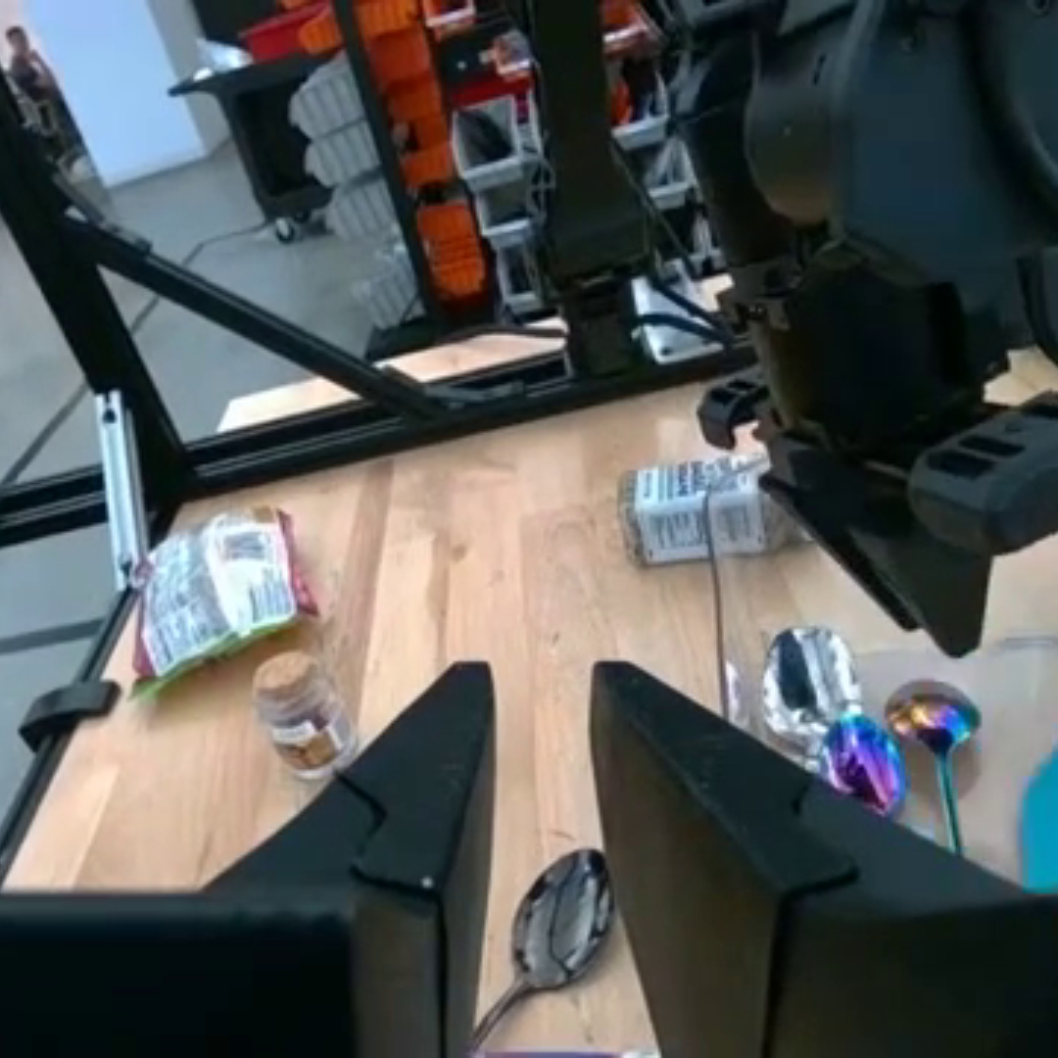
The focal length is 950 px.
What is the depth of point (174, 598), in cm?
58.6
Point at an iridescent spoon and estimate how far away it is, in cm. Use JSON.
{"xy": [862, 762], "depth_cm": 37.1}
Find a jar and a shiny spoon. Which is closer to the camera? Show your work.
Jar: at (295, 692), depth ≈ 46.0 cm
Shiny spoon: at (562, 924), depth ≈ 36.1 cm
Depths: 36.1 < 46.0
Closer: shiny spoon
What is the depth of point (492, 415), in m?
0.723
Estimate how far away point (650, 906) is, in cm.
8.4
